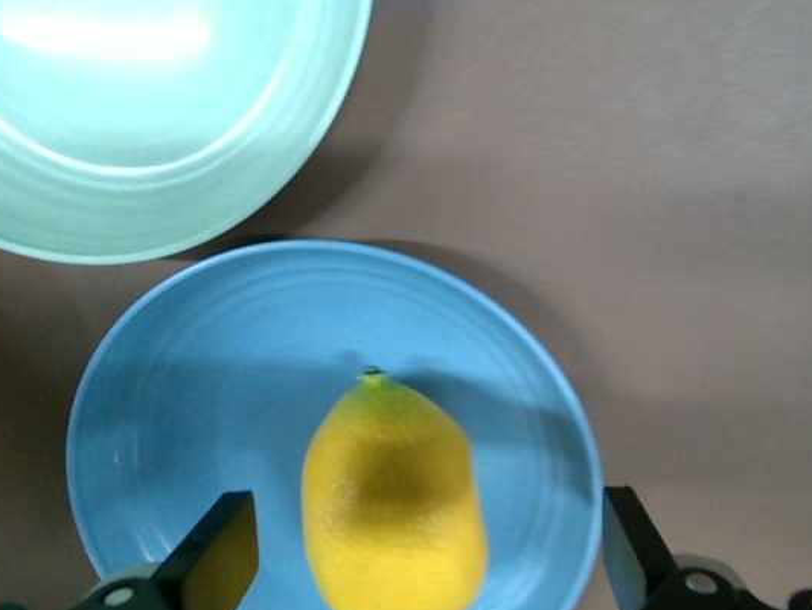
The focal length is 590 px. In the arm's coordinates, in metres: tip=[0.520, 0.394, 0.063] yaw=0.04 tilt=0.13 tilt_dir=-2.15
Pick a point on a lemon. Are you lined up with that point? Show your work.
Lemon: at (393, 510)
Going straight down, the gripper lands at: (438, 463)
Offset right in the image ≈ -0.011 m
Offset up in the image ≈ -0.009 m
Image right, in the arm's axes = (cos(yaw), sin(yaw)) = (cos(0.04), sin(0.04)) = (0.999, 0.040)
Image up, in the arm's axes = (-sin(yaw), cos(yaw)) = (-0.040, 0.999)
Move = offset right * image right + offset up * image up = -0.011 * (0.999, 0.040) + (-0.009) * (-0.040, 0.999) = (-0.011, -0.009) m
New position = tip + move = (0.520, 0.394) + (-0.011, -0.009) = (0.509, 0.385) m
Distance to move = sqrt((-0.011)^2 + (-0.009)^2) = 0.014 m
Lined up (within 0.02 m)? 0.014 < 0.02, so yes
